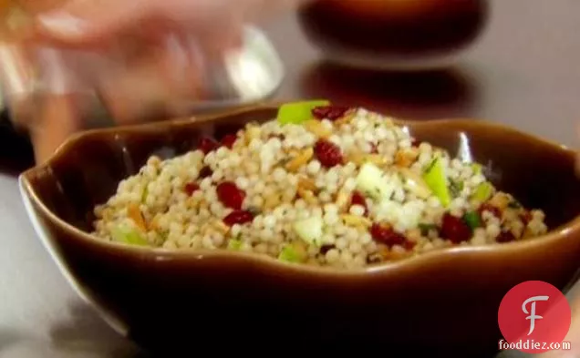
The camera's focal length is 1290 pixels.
Tell me how far into the scene the dried cranberry @ column 387, row 235 sits, measured from the camera. I need it in cm. 52.7
I'd like the distance from the camera to the israeli couscous. I need it in cm. 54.7
How far is pixel column 413, row 291 from where the picture was taken, in cm? 47.8
What's the depth to pixel column 157, row 21, in cm? 60.2
What's the distance from my viewpoint to pixel column 150, row 160, in cm? 60.9
How much distance separates the camera from pixel column 319, row 164, in cm? 55.5
Measure the straight-line distance from pixel column 319, row 164 to the israeli couscous @ column 314, row 193. I need it in cm. 1.5
